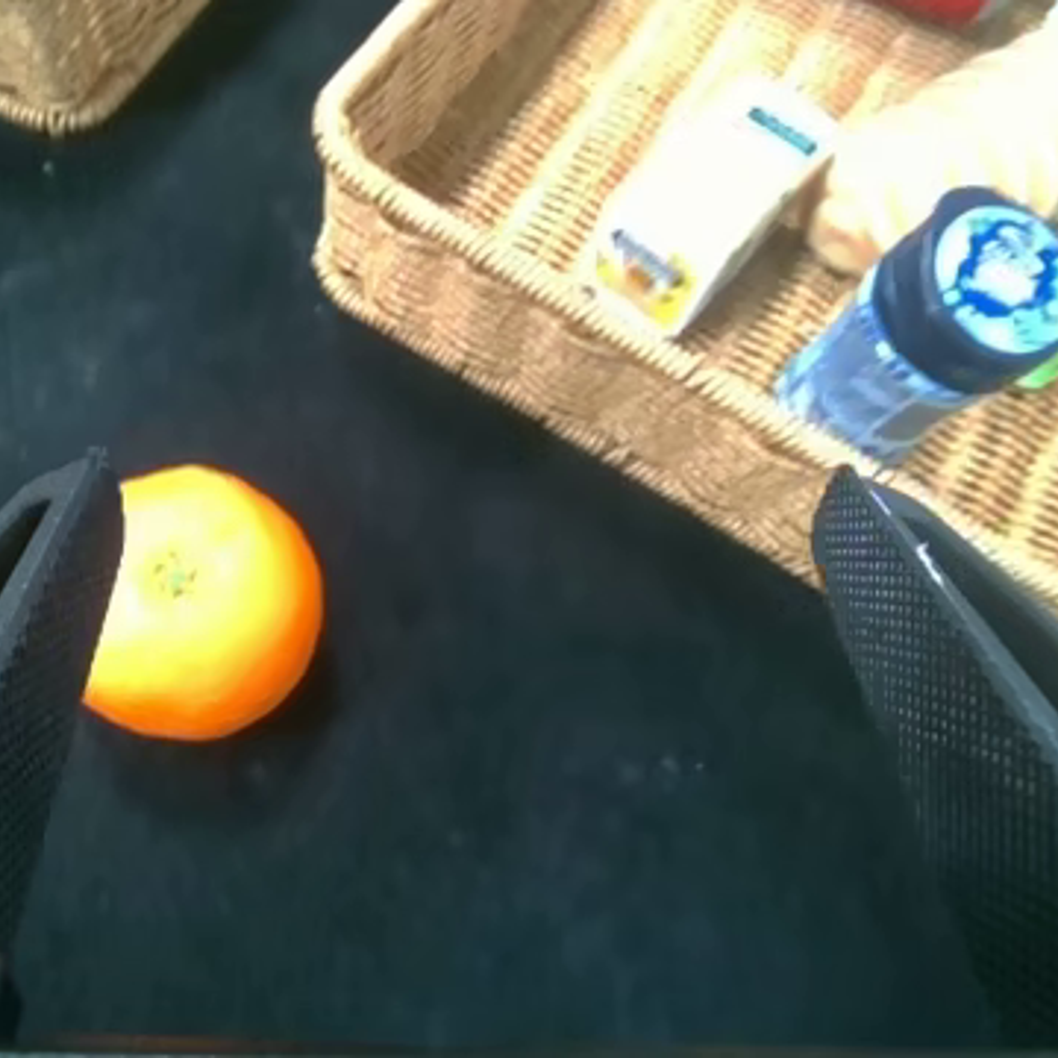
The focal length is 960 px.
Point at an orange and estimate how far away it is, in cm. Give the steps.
Pixel: (216, 603)
Opposite edges: (188, 739), (236, 476)
Apparent span = √((236 − 188)² + (739 − 476)²) = 267 px
True span ≈ 7.0 cm
Depth = focal length × true span ÷ apparent span = 960 × 7.0 ÷ 267 = 25.2 cm
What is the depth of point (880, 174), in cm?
31.4
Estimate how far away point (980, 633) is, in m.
0.10
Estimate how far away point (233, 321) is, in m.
0.33
